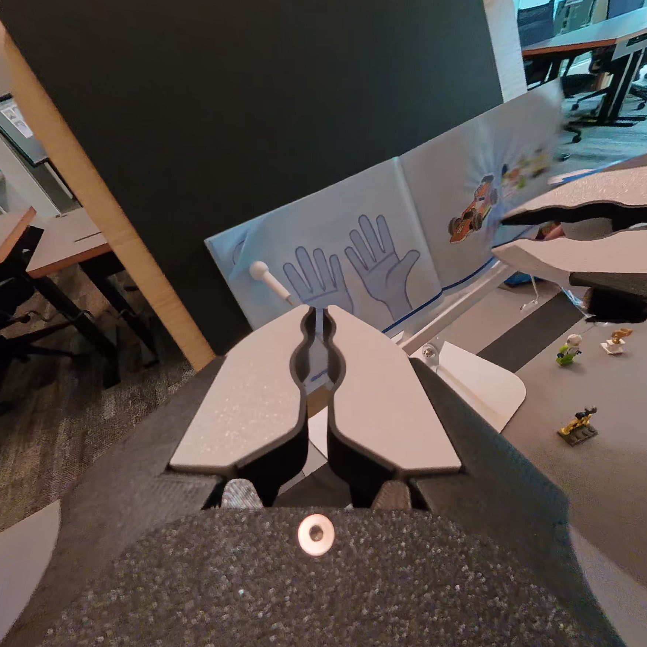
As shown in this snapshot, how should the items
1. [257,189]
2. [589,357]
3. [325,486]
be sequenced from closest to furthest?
[257,189] < [325,486] < [589,357]

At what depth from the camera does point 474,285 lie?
0.227 m

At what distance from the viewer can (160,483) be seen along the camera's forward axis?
0.059m

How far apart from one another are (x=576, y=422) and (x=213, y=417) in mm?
354

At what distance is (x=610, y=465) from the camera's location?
0.273 m

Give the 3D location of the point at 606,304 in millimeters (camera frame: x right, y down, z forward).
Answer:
(171, -11, 181)

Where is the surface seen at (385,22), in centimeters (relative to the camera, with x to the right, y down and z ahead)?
(3.8, -18.1, 18.4)

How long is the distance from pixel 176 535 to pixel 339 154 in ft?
0.627

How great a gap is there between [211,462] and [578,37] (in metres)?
3.768

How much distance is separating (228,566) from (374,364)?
62 millimetres

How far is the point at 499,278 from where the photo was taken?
23.5cm

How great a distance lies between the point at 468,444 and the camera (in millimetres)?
68

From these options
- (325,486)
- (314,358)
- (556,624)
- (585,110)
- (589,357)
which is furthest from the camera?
(585,110)

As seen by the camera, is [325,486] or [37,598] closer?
[37,598]

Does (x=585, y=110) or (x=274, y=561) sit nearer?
(x=274, y=561)

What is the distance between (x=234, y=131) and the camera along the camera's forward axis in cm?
15.3

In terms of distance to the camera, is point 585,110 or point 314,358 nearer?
point 314,358

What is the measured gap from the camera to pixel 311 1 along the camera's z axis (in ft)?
0.535

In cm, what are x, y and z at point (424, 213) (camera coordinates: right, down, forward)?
(6.9, -7.5, 20.6)

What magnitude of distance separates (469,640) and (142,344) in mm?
2015

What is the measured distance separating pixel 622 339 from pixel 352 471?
1.480 feet

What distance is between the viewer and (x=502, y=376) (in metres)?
0.358

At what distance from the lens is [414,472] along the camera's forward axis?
62 mm
